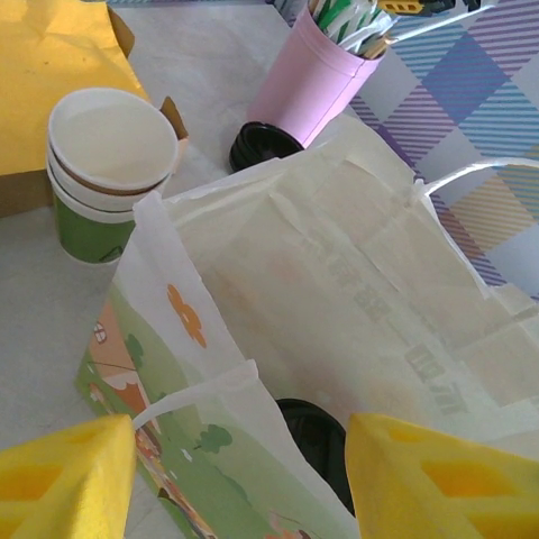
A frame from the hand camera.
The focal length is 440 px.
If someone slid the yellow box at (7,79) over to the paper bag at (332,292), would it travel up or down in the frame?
down
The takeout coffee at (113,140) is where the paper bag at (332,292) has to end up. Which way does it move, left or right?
left
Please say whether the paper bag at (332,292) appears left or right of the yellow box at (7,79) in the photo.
right
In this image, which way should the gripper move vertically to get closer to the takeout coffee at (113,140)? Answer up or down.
up
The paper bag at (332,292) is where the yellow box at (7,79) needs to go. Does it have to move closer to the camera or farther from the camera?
closer
